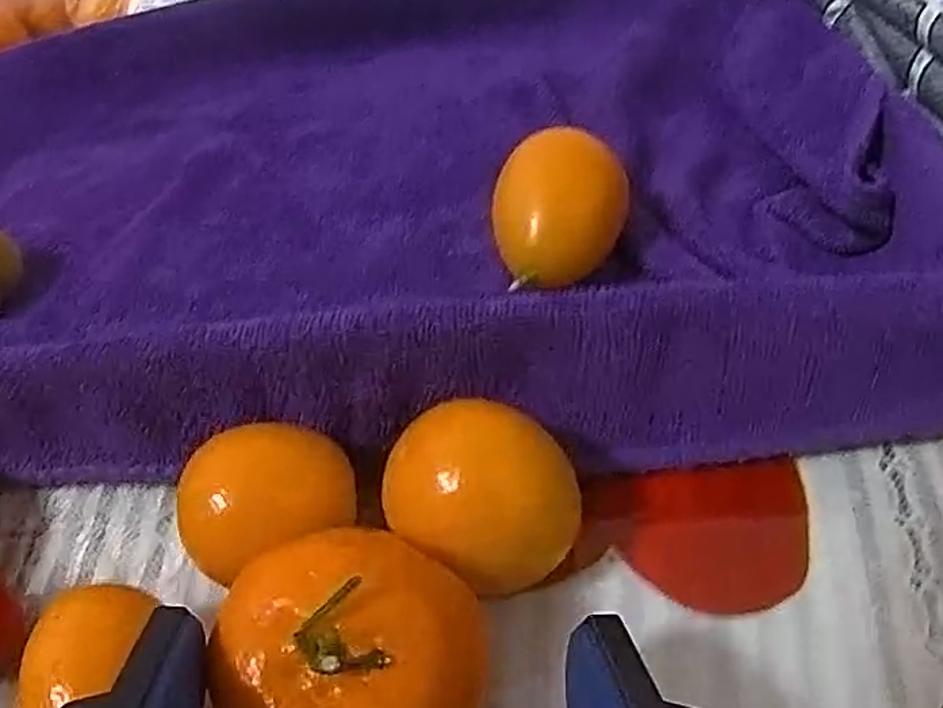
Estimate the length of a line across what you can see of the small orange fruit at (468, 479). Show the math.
Real size ≈ 3.5 cm
Edges: (404, 432), (569, 553)
Size in pixels = √((569 − 404)² + (553 − 432)²) = 205 px
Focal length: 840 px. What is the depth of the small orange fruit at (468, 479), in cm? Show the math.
Depth = focal length × real size ÷ size in pixels = 840 × 3.5 ÷ 205 = 14.3 cm
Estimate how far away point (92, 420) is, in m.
0.16
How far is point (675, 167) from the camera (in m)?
0.21
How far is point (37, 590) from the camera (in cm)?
16.5
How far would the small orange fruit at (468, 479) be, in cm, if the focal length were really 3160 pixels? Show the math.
Depth = focal length × real size ÷ size in pixels = 3160 × 3.5 ÷ 205 = 54.0 cm
